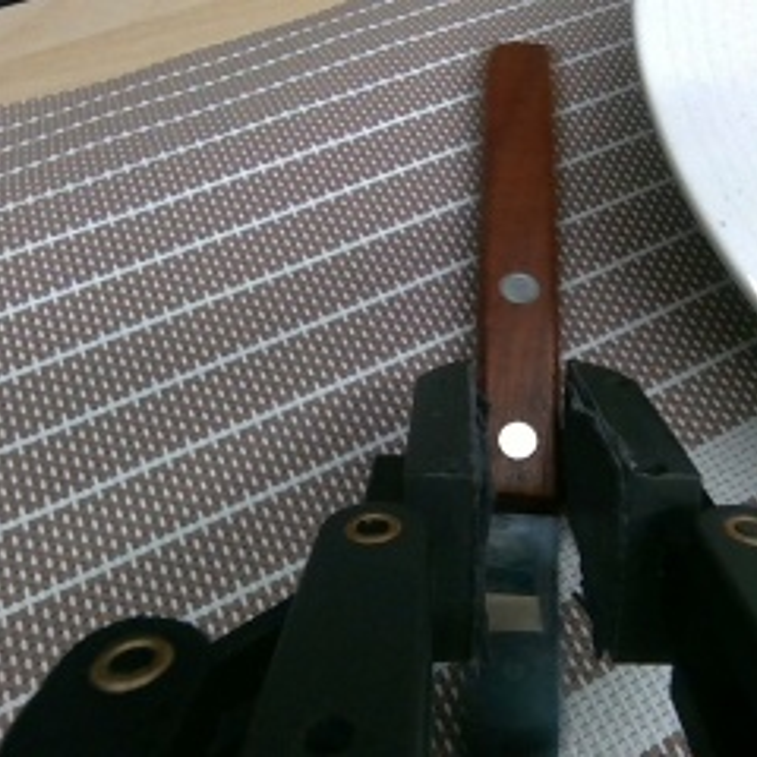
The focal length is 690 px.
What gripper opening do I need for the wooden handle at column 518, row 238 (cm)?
1.2 centimeters
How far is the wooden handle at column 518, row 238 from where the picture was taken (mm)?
110 millimeters
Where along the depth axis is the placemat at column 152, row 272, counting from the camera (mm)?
125 millimeters
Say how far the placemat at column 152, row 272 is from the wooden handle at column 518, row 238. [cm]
6.8 centimeters
